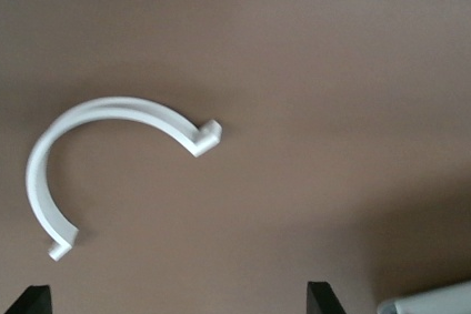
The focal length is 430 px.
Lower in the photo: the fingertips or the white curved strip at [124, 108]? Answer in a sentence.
The fingertips are lower in the photo.

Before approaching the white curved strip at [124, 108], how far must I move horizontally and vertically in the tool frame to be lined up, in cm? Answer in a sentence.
Aligning the claw with the white curved strip at [124, 108] in the end effector's frame takes 5.6 centimeters to the left and 6.3 centimeters up.

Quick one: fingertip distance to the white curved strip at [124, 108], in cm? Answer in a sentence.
The gap from the gripper tips to the white curved strip at [124, 108] is around 20.0 centimeters.

